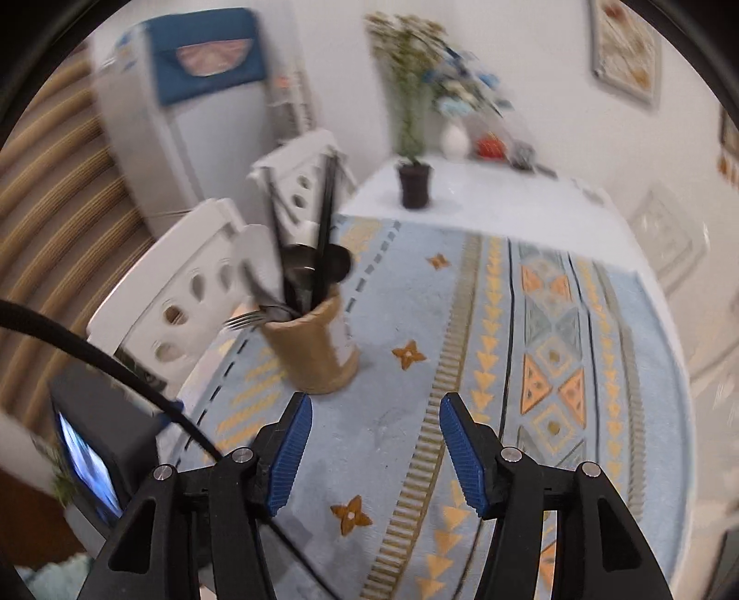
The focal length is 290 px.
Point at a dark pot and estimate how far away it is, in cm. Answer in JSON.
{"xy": [414, 176], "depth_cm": 53.4}
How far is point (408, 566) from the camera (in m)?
0.200
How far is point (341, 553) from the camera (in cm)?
21.5
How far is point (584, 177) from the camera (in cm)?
72.4
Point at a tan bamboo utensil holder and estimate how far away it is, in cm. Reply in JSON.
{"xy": [314, 346], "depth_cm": 26.9}
